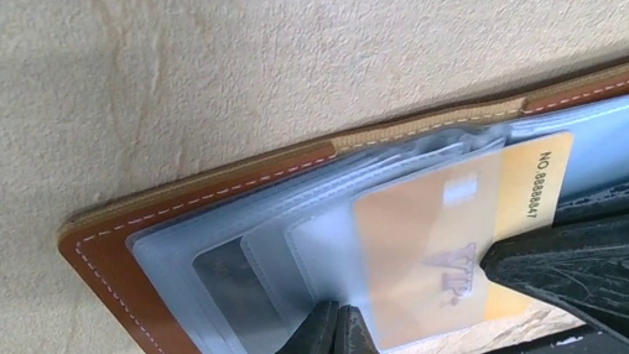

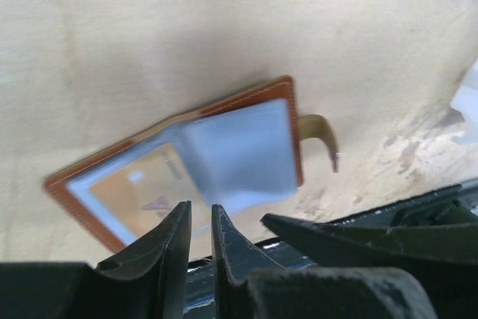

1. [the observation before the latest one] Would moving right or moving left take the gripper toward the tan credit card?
right
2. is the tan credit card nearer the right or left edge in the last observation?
left
